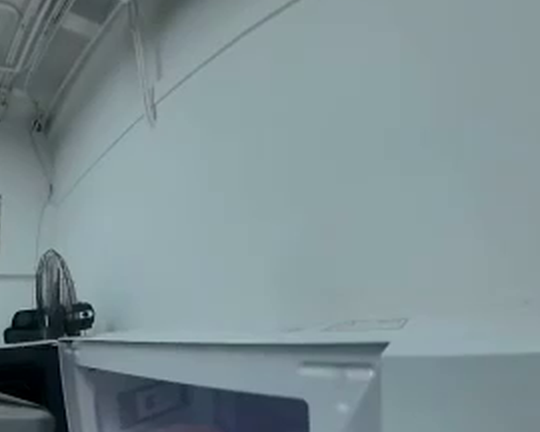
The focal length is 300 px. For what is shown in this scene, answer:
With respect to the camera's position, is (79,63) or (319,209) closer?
(319,209)

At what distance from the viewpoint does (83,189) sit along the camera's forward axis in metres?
1.887

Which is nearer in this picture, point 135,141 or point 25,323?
point 135,141

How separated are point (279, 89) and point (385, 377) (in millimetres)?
1106

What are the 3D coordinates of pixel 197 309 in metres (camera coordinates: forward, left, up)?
(1.122, 0.284, -0.363)

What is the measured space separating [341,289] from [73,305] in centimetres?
128.8

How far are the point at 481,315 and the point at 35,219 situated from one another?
2987mm

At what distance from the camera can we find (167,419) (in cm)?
36.2

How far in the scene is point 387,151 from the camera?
83.9 cm

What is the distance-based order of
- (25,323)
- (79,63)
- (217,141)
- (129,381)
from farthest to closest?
(79,63), (25,323), (217,141), (129,381)

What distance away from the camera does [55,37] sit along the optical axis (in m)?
1.883

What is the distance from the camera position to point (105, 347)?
0.221 m

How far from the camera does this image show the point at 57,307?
120.1 centimetres

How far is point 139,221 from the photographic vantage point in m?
1.431

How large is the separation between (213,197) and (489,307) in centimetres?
94.6

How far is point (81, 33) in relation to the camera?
1899 millimetres

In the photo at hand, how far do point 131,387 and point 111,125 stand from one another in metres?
1.830

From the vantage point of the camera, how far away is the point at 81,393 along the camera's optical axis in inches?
9.76

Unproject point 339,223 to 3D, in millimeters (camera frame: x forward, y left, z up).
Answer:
(876, -195, -17)

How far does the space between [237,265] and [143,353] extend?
0.863 meters

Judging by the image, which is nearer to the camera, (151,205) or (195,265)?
(195,265)

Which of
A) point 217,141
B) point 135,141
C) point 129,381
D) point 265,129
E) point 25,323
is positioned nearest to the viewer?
point 129,381

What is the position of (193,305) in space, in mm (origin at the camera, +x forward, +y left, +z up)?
(1142, 305, -352)
